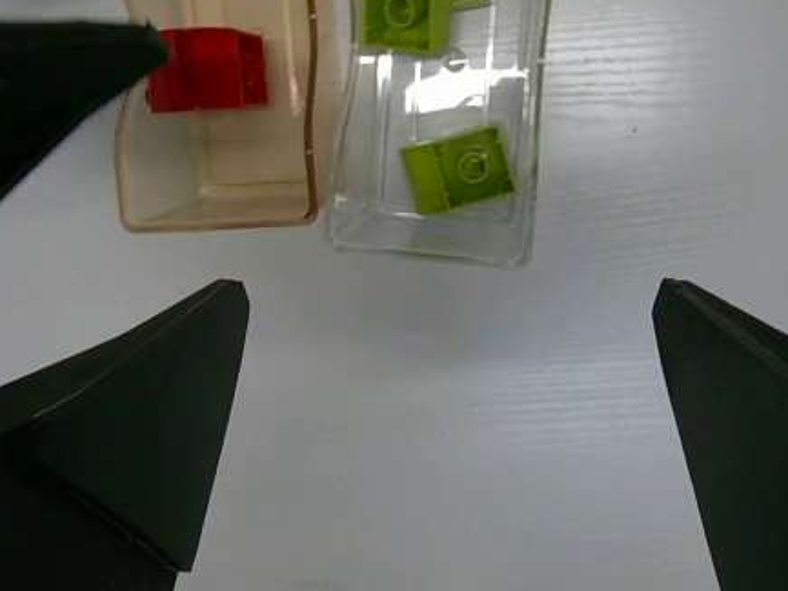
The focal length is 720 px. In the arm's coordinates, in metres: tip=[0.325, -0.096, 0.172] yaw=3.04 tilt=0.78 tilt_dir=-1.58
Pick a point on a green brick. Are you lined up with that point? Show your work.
Green brick: pixel (463, 170)
Going straight down, the gripper lands at: (488, 206)
Offset right in the picture: about -0.010 m
Offset up in the picture: about 0.018 m
Picture right, in the arm's axes = (cos(yaw), sin(yaw)) = (cos(3.04), sin(3.04)) = (-0.995, 0.101)
Picture up, in the arm's axes = (-sin(yaw), cos(yaw)) = (-0.101, -0.995)
Move = offset right * picture right + offset up * picture up = -0.010 * (-0.995, 0.101) + 0.018 * (-0.101, -0.995) = (0.008, -0.019) m
Goal = tip + move = (0.325, -0.096) + (0.008, -0.019) = (0.333, -0.115) m
Distance to move = sqrt(0.008^2 + (-0.019)^2) = 0.021 m
Lined up (within 0.02 m)? 0.021 >= 0.02, so no
